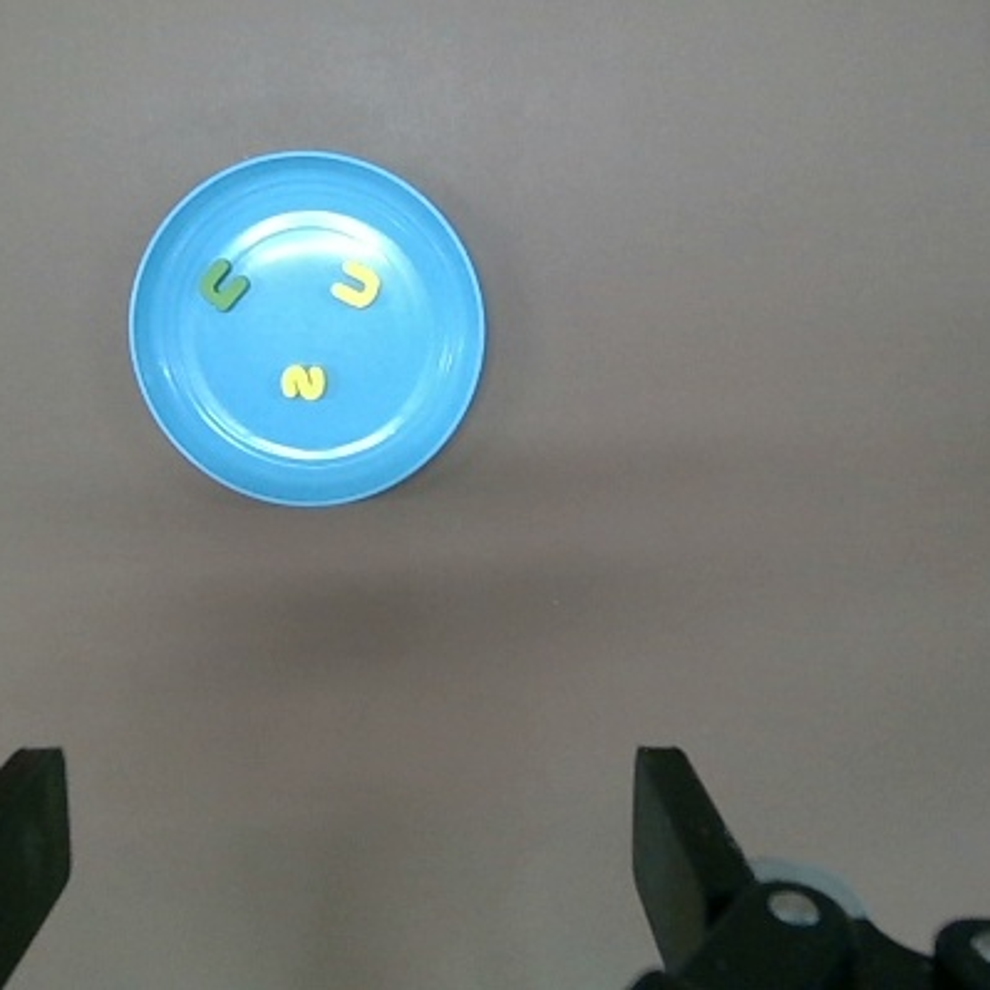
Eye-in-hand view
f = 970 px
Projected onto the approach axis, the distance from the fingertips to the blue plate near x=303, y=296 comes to 39.4 centimetres.
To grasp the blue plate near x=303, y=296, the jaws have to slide left.
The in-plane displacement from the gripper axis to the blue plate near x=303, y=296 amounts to 5.3 centimetres left and 9.0 centimetres up.
